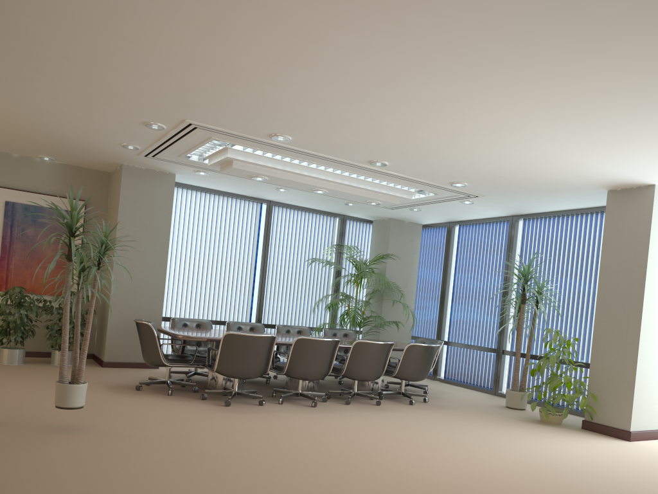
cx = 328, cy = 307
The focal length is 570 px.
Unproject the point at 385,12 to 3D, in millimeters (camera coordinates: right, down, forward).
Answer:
(340, -1761, 3389)

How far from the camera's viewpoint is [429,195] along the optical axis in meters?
8.55

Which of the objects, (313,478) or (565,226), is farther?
(565,226)

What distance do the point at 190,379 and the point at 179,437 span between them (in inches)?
113

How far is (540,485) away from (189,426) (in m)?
3.11

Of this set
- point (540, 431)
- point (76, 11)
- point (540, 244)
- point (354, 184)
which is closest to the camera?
point (76, 11)

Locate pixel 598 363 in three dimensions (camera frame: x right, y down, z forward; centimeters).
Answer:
(338, 70, 710)

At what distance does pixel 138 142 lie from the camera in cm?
707

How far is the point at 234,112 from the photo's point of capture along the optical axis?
5.52m

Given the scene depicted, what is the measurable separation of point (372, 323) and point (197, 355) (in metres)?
3.68

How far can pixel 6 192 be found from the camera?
843cm

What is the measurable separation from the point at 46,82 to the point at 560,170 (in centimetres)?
540

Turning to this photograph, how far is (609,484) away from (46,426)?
4788 mm

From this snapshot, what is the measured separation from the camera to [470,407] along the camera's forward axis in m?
8.05

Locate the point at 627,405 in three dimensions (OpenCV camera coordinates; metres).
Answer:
(3.55, 1.17, 6.74)

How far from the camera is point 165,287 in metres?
9.59

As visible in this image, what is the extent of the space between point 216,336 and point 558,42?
470 cm

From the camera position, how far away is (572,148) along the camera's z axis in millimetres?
5640

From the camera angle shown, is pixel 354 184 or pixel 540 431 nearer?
pixel 540 431

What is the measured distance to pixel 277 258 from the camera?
10.7 m

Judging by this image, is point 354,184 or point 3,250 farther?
point 3,250

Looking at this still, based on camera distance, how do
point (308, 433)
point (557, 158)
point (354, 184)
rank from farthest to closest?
point (354, 184), point (557, 158), point (308, 433)

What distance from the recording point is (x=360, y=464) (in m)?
4.62
